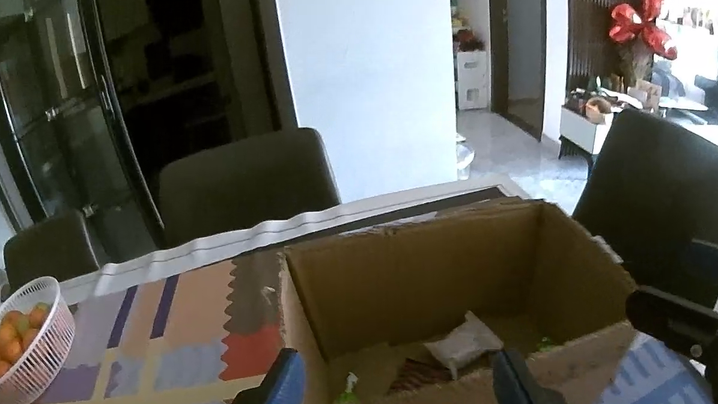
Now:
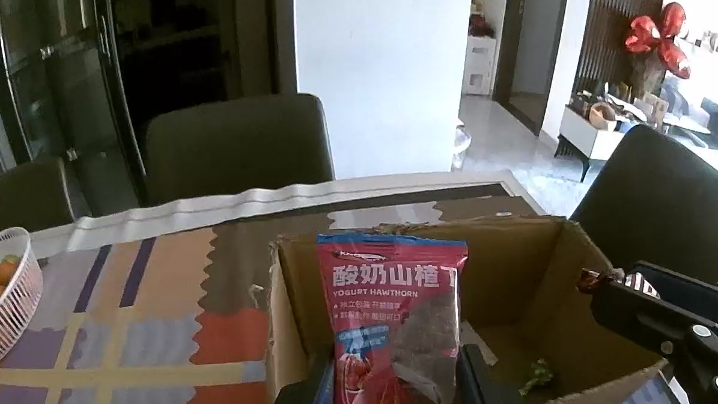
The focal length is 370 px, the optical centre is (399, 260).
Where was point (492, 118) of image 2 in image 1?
[493, 129]
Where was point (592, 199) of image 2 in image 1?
[590, 190]
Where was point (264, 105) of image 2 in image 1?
[266, 143]
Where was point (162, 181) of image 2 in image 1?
[178, 224]
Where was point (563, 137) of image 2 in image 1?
[564, 138]
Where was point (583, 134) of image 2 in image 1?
[582, 131]
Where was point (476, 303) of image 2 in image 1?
[480, 295]
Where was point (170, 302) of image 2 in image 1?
[198, 328]
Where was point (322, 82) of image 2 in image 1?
[323, 114]
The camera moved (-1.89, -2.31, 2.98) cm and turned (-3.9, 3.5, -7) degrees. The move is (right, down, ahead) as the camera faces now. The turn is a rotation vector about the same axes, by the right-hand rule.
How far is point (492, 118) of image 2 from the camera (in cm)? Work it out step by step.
Match in image 1: (493, 129)
Lens distortion: too large to triangulate
Depth ~ 288.3 cm
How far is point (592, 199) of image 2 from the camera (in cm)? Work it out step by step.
Match in image 1: (590, 190)
Lens distortion: too large to triangulate
Depth ~ 73.8 cm
